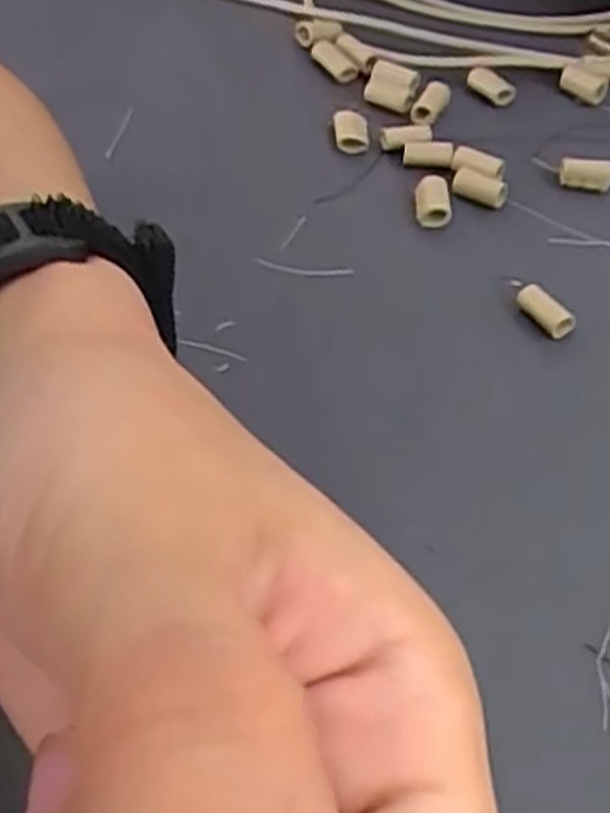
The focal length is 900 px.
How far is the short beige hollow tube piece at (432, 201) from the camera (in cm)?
35.2
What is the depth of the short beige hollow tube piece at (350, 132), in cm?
38.0
